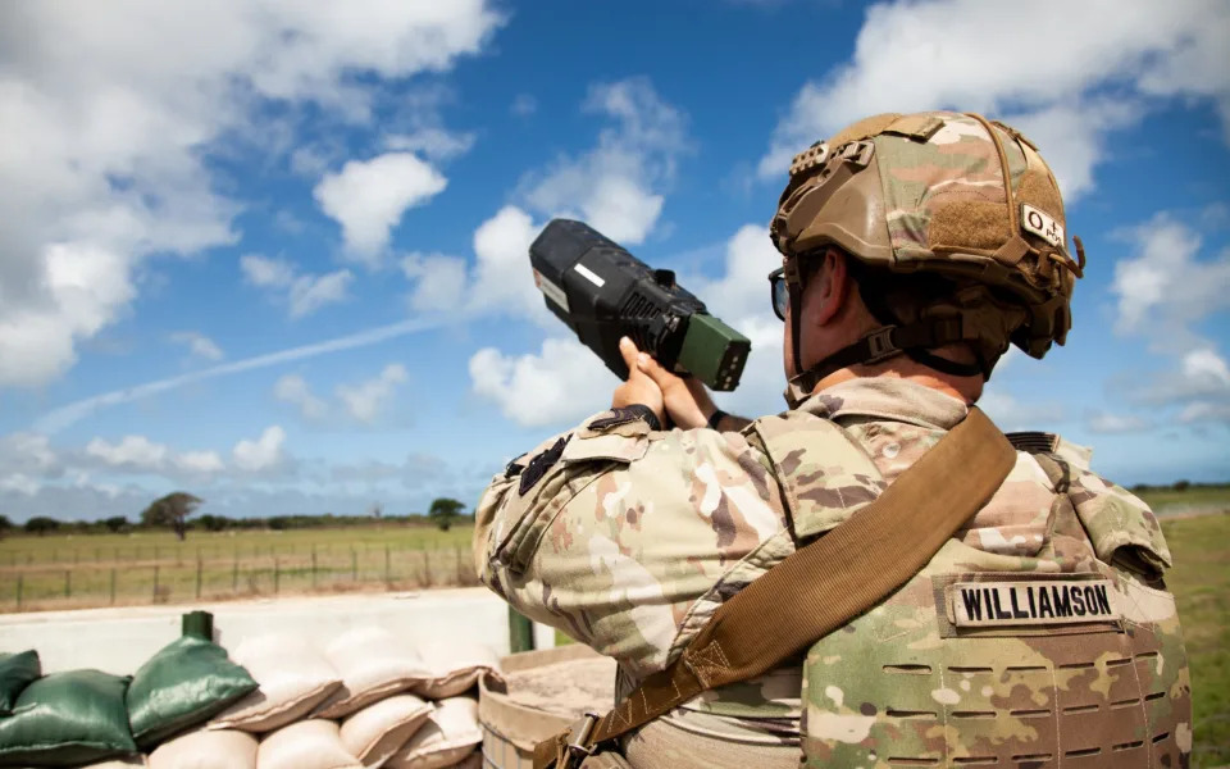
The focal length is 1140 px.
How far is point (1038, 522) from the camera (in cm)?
99.1
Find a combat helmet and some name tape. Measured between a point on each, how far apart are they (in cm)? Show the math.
Combat helmet: pixel (932, 237), depth ≈ 101.5 cm
Name tape: pixel (1030, 603), depth ≈ 95.4 cm
Difference in the image plane ≈ 32.1 cm
Depth difference = 101.5 − 95.4 = 6.1 cm
Straight-line distance = √(difference in the image plane² + depth difference²) = √(32.1² + 6.1²) = 32.7 cm
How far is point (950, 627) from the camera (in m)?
0.934
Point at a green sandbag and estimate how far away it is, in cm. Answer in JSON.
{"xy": [182, 688], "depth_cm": 262.1}
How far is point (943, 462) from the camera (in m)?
0.969
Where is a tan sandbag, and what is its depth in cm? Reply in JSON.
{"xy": [278, 683], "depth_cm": 275.1}
